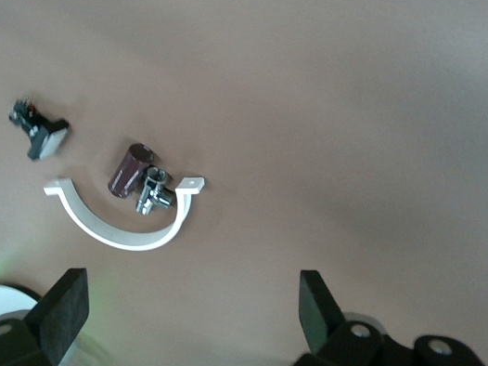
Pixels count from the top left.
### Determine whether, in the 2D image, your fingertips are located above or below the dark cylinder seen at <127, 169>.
below

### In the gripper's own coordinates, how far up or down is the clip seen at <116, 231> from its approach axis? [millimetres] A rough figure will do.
down: 64 millimetres

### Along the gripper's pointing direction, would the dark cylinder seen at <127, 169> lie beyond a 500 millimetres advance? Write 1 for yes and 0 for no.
0

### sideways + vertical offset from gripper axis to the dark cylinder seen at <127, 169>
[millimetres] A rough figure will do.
left: 86 millimetres / up: 25 millimetres

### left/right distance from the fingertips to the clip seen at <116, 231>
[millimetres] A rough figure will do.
left: 118 millimetres

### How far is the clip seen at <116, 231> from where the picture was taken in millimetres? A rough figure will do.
461 millimetres

